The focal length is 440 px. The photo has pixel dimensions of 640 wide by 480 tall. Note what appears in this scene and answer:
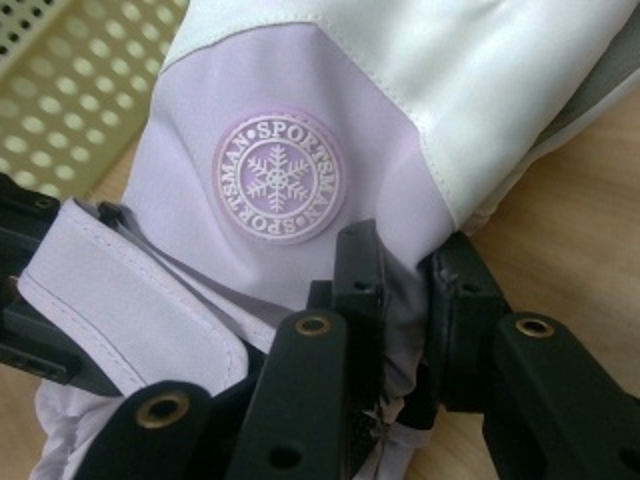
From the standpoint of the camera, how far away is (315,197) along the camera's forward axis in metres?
0.089

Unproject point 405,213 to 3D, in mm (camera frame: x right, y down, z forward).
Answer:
(18, -6, 89)

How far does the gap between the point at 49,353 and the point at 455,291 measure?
0.093 metres

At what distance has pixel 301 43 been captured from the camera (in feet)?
0.278

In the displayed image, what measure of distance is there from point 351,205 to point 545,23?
49 mm

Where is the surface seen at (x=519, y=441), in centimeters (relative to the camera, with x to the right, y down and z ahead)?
(3.0, 3.1, 6.3)

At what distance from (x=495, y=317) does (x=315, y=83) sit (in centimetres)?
5.6

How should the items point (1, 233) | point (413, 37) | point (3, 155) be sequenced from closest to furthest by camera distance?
point (413, 37) → point (1, 233) → point (3, 155)

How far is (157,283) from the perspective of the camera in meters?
0.090

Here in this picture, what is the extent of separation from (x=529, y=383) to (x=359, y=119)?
57 millimetres

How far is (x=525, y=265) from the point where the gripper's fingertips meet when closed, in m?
0.073

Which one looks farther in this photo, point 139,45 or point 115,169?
point 115,169

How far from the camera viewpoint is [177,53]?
0.315ft

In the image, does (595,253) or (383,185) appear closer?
(383,185)

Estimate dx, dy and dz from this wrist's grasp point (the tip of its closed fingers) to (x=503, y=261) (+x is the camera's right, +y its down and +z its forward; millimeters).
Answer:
(51, 2, 48)

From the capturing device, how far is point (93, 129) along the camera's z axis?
29.0 centimetres

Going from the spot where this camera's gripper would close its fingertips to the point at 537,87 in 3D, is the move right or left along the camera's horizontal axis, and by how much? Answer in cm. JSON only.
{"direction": "right", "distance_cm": 2.0}

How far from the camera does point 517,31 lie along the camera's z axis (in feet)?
0.243

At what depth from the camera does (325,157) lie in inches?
3.41

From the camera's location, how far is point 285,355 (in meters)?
0.063

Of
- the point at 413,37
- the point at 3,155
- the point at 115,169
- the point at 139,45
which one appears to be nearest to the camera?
the point at 413,37

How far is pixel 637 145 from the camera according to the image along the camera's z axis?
0.153m

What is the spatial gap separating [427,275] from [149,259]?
0.192 feet

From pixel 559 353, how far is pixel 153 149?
0.302ft

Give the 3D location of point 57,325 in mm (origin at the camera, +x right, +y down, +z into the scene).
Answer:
(-56, 18, 97)

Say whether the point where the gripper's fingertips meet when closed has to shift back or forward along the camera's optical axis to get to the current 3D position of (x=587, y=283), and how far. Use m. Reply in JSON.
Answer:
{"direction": "forward", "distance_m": 0.031}
